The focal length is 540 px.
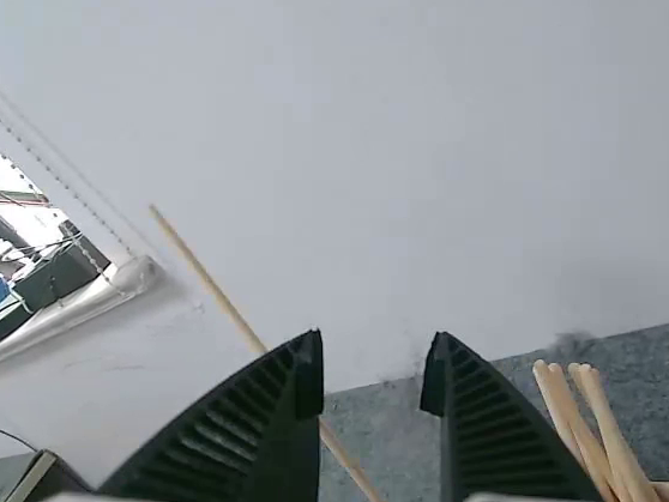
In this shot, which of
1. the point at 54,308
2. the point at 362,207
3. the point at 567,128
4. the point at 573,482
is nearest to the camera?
the point at 573,482

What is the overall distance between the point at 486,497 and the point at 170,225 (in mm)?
539

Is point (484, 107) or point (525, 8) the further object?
point (484, 107)

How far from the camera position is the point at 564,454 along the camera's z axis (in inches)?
3.42

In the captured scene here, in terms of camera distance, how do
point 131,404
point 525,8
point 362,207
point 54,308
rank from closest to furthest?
1. point 525,8
2. point 362,207
3. point 54,308
4. point 131,404

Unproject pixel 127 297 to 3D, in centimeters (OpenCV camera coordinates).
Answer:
(-23.2, 5.2, 62.4)

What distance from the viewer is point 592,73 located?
1.154ft

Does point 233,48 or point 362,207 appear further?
point 362,207

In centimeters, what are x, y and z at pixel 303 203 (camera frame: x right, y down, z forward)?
(-2.8, -4.5, 50.1)

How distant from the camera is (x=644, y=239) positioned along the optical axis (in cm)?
41.6

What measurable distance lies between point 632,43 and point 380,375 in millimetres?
428

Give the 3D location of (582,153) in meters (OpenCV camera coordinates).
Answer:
(0.182, -0.071, 0.389)

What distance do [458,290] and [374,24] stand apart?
25.5cm

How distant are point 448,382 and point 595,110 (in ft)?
1.08

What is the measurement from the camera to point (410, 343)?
578mm

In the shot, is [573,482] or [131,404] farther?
[131,404]

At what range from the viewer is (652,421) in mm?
408

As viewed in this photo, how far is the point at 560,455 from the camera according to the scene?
8.7 cm

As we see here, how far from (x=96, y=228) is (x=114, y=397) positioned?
36.8cm

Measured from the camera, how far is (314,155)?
0.46 meters

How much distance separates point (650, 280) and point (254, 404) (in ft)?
1.44

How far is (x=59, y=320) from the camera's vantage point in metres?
0.71

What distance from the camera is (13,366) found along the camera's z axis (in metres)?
0.90
